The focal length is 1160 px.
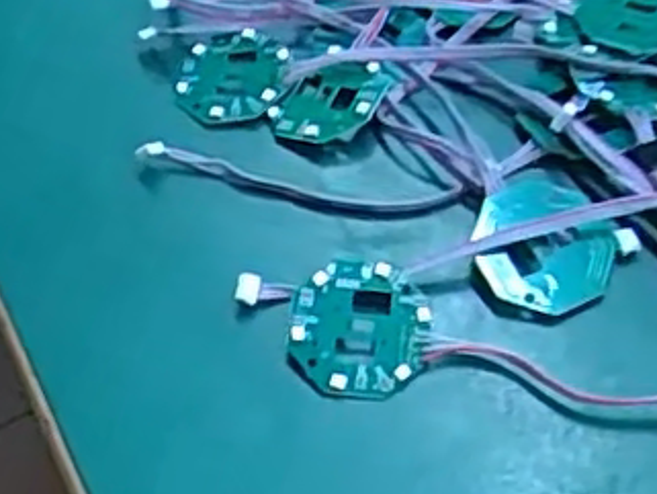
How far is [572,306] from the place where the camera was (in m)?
0.294

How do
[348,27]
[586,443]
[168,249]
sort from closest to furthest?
[586,443] < [168,249] < [348,27]

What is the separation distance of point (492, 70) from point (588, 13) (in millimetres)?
38

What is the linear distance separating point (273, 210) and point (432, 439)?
77 millimetres

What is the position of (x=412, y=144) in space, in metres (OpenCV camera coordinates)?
(0.023, -0.028, 0.316)

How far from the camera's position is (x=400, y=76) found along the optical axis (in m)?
0.330

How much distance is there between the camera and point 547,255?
29.9 centimetres

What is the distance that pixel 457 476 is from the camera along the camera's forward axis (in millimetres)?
269

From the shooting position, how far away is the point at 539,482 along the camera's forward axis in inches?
10.58

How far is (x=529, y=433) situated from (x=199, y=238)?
98 mm

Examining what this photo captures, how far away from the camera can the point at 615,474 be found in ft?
0.882

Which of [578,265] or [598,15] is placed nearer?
[578,265]

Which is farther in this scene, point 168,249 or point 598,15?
point 598,15

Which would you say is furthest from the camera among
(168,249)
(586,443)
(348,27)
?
(348,27)

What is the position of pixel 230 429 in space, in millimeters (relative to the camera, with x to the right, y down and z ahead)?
(-23, 43, 279)

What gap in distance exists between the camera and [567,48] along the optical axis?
33.1 centimetres

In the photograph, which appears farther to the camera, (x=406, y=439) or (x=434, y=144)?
(x=434, y=144)

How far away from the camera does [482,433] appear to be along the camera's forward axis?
275mm

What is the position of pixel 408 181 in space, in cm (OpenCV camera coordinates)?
(2.1, -1.8, 31.3)

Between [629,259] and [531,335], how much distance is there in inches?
1.26

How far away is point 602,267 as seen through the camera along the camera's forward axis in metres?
0.298

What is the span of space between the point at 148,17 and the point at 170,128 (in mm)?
36
